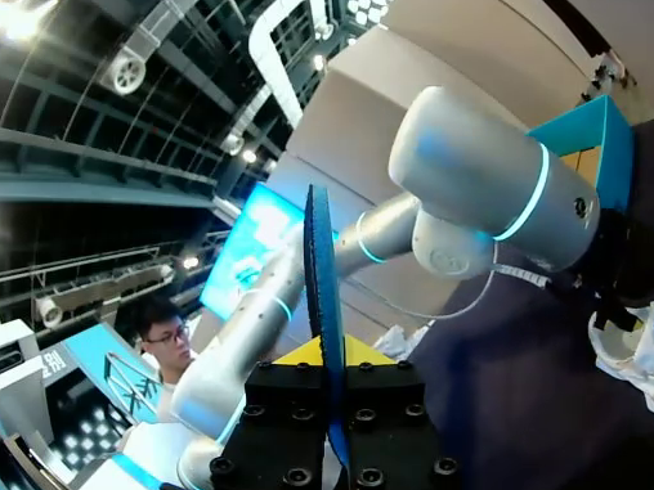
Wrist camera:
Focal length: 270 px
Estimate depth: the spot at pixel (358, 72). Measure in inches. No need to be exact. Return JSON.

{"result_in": 59}

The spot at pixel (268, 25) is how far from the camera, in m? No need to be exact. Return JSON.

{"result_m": 4.90}

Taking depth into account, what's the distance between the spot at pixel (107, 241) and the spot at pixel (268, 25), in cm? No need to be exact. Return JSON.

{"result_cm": 721}

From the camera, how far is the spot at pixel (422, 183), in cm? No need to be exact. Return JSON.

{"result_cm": 19}

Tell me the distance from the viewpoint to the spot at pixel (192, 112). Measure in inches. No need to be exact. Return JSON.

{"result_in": 265}

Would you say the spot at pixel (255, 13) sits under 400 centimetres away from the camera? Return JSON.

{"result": false}

